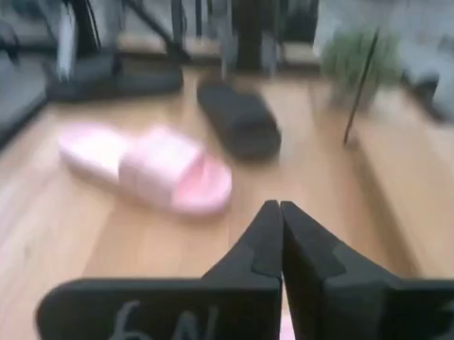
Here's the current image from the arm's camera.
### If a detector's box for the black slide at (x=237, y=112) landed squarely on the pink slide at (x=160, y=165), is the box displaced to the left or right of where it belongs? Format: JSON
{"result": "left"}

### After a horizontal flip of the picture, which one should I tell a viewer is the rightmost, the black slide at (x=237, y=112) or the pink slide at (x=160, y=165)? Format: JSON
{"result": "the pink slide"}

